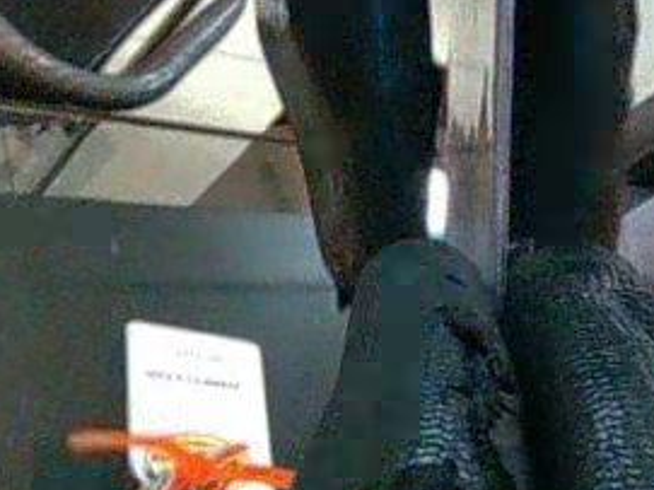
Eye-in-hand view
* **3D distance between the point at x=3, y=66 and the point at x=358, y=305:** 50.3 centimeters
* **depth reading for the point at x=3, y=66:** 54.3 centimeters
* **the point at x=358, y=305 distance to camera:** 8.4 centimeters
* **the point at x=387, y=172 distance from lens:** 11.5 centimeters
